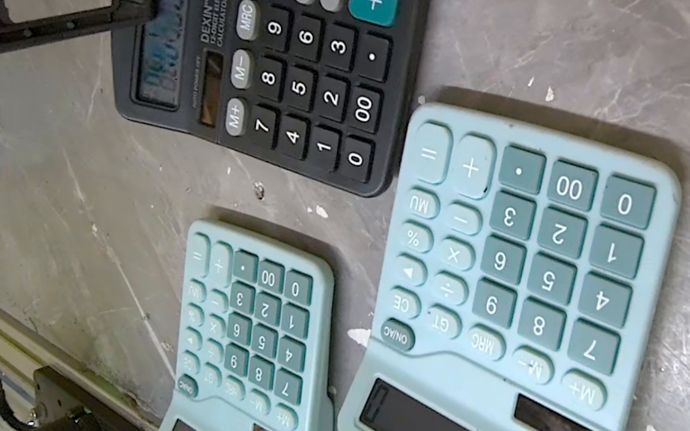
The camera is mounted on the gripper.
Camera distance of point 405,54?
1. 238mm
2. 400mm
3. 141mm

1.

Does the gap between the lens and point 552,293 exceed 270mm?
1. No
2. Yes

1.

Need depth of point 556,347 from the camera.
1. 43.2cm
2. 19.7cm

2.

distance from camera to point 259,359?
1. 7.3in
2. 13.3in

2.

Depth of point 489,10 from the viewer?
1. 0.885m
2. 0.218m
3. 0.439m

2.

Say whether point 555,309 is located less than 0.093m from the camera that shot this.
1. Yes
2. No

2.

